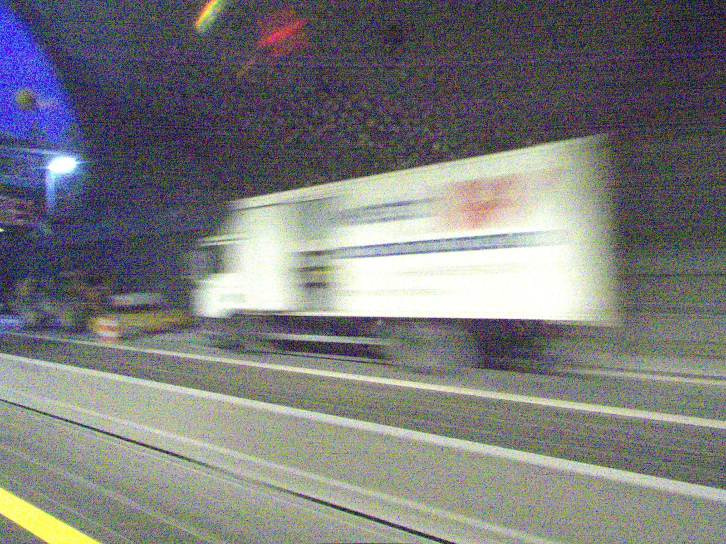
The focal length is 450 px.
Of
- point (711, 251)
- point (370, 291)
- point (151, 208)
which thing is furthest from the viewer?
point (151, 208)

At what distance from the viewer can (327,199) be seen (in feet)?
25.6

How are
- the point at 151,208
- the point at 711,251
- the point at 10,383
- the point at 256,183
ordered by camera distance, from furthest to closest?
1. the point at 151,208
2. the point at 256,183
3. the point at 711,251
4. the point at 10,383

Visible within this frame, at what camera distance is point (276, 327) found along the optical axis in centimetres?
884

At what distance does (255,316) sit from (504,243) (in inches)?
213

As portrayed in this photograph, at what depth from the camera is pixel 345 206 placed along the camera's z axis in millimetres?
7551

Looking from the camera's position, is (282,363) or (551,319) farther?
(282,363)

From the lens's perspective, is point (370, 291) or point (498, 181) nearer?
point (498, 181)

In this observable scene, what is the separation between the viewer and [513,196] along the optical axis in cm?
605

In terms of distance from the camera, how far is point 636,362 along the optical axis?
745cm

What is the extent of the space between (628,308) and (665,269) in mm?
918

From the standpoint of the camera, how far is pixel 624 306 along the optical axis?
8452mm

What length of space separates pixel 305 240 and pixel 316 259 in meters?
0.47

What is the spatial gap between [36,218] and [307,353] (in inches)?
922

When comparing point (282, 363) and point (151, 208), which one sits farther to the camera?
point (151, 208)

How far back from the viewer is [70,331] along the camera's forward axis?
13.6 meters

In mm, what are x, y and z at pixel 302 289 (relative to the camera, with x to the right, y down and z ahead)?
(-1114, 299, 8188)

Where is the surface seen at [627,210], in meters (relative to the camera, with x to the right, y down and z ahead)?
(5.03, -1.13, 8.46)

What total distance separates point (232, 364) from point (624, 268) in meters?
7.59

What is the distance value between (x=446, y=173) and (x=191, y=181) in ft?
32.9

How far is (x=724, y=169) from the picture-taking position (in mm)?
7497

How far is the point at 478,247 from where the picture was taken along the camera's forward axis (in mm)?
6330

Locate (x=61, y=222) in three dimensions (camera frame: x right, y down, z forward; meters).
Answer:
(-13.04, -2.07, 19.38)
